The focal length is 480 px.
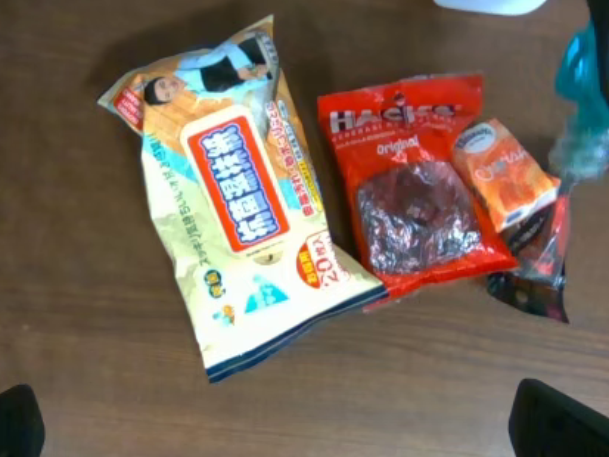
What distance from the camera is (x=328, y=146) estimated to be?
0.369 m

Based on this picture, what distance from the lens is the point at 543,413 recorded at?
8.6 centimetres

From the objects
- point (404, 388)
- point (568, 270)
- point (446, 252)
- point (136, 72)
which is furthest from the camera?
point (568, 270)

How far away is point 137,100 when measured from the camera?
12.08 inches

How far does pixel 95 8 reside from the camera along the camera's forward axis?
1.159 ft

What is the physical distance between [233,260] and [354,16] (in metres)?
0.216

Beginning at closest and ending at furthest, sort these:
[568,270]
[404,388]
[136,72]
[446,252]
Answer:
[136,72], [446,252], [404,388], [568,270]

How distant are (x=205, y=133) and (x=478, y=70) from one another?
0.229m

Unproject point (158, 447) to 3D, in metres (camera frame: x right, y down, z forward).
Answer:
(-0.104, 0.155, 0.330)

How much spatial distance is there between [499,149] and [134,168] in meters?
0.263

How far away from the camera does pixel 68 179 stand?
33.9 centimetres

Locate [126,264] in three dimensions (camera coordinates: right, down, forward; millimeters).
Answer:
(-129, 26, 339)

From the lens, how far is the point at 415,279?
33.9 centimetres

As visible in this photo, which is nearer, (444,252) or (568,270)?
(444,252)

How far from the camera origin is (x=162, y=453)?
0.330 m

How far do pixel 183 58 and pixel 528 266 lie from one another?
28.2cm

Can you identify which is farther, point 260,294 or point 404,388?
point 404,388

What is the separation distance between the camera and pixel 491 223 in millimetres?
334

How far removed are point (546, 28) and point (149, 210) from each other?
1.154ft

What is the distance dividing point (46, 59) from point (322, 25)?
21.0cm

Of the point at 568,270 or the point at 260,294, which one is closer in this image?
the point at 260,294

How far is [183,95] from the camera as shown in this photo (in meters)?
0.307

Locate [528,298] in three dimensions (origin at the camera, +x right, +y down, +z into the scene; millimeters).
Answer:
(168, 53, 366)
